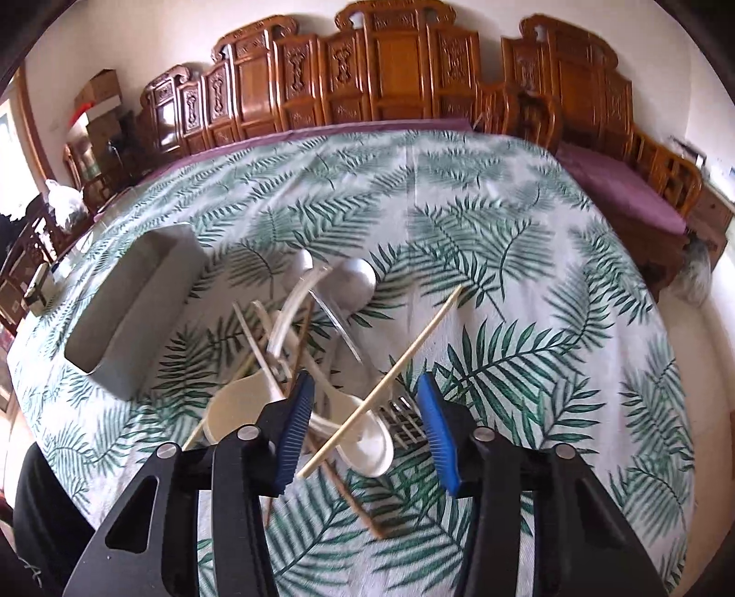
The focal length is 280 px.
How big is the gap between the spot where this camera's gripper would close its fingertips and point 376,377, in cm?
6.6

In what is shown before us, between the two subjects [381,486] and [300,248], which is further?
[300,248]

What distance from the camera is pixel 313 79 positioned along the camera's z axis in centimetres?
95.3

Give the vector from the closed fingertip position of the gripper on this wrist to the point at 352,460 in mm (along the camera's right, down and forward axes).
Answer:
(-9, 51, 19)

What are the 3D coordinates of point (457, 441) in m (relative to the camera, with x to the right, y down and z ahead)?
(0.027, 0.039, 0.075)

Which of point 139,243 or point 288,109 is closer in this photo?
point 139,243

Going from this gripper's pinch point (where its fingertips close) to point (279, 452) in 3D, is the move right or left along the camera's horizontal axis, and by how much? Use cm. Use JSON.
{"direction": "left", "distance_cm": 2.6}

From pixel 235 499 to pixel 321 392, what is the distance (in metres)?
0.14

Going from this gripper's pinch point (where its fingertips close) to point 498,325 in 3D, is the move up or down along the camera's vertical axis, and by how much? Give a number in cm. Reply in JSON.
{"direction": "up", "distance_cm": 2.4}

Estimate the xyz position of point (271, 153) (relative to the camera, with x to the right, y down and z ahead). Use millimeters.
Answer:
(-219, -363, 558)

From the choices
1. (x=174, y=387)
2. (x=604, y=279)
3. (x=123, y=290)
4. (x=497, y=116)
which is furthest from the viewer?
(x=497, y=116)

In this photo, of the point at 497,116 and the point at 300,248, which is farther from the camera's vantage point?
the point at 497,116

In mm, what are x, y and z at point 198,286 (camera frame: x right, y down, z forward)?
(-190, -26, 281)

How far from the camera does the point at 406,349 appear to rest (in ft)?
0.68

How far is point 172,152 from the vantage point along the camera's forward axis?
126.5cm

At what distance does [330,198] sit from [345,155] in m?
0.17

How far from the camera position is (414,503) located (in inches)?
5.40

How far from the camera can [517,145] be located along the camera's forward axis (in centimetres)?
47.7

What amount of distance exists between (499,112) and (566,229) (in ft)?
1.90

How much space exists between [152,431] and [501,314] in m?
0.31

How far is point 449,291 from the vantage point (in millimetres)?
236

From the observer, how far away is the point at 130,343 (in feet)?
0.62

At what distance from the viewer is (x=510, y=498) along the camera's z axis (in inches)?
1.92

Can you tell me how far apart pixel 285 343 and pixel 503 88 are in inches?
30.14

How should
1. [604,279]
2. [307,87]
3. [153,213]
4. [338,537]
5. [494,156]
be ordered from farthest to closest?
1. [307,87]
2. [153,213]
3. [494,156]
4. [604,279]
5. [338,537]

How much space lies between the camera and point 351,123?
1.04 metres

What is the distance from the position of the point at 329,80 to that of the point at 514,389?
1.35 meters
